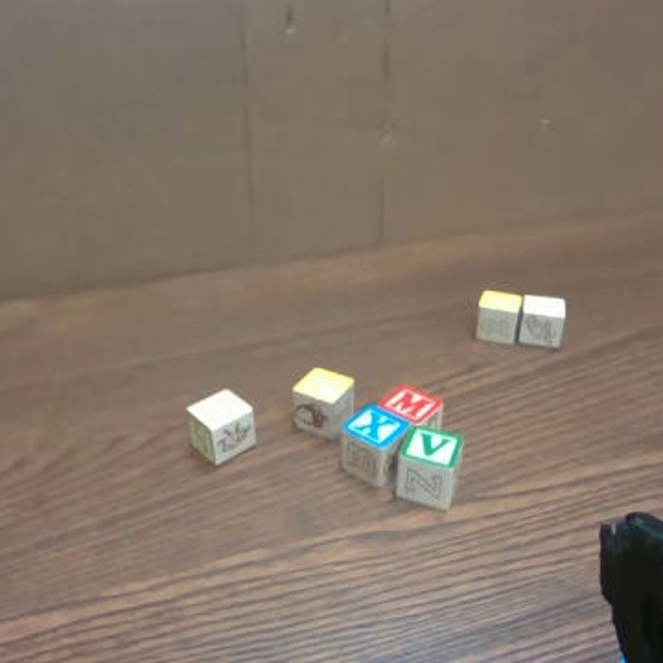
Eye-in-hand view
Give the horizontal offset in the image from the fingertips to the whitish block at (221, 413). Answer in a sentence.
It comes to 4.2 cm left.

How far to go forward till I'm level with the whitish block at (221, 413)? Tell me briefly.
23.3 cm along the approach axis.

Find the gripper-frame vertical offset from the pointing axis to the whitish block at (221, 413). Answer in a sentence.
Move the gripper 13.1 cm down.

